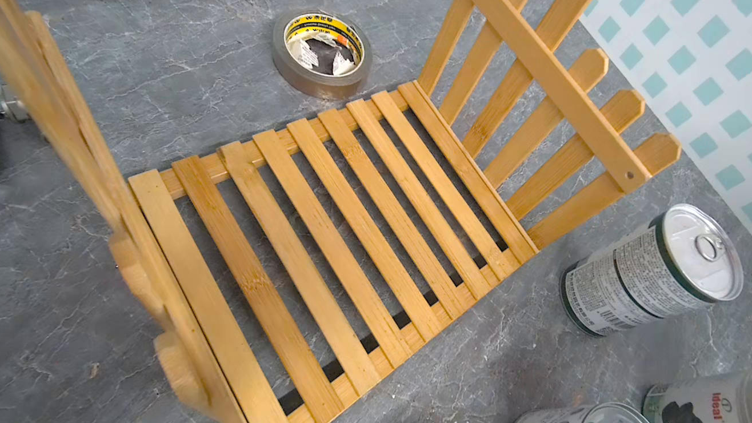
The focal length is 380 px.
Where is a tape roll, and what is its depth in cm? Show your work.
Pixel: (320, 44)
Edges: (272, 43), (370, 65)
Apparent size = √((370 − 272)² + (65 − 43)²) = 100 px
Actual size ≈ 9.7 cm
Depth = focal length × actual size / apparent size = 380 × 9.7 / 100 = 36.9 cm
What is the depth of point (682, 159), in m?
0.556
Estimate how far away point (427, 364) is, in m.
0.307
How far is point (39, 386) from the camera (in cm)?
22.6
